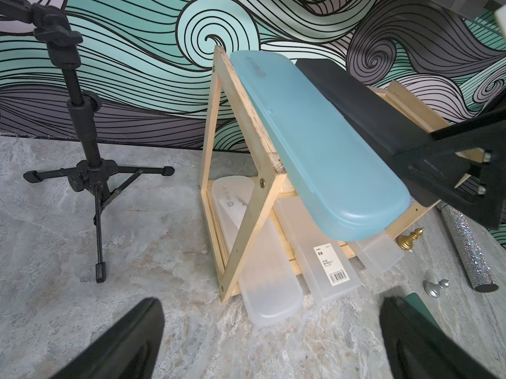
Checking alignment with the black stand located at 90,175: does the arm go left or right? Left.
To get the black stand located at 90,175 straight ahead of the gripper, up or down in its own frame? Down.
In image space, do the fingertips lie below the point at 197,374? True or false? False.
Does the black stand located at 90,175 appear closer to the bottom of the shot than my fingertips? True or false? False.
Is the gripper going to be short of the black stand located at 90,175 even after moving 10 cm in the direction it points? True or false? True.
